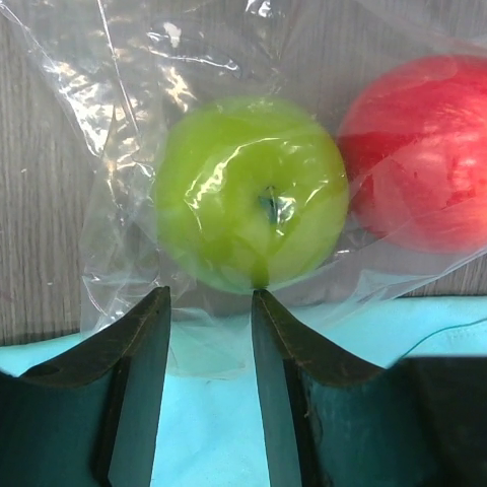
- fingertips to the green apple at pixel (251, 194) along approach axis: 0.015 metres.
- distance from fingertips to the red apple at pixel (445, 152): 0.093 metres.
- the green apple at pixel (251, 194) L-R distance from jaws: Right: 0.014 metres.
